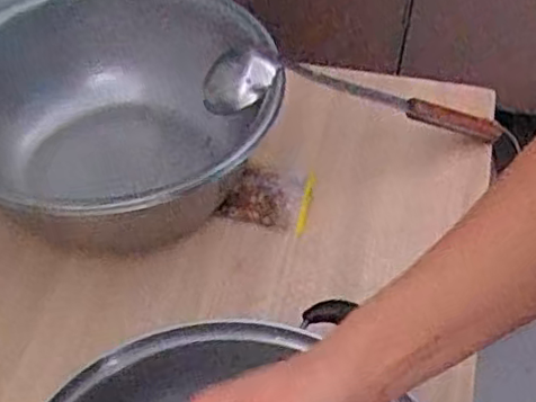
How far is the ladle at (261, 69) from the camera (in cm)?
63.6
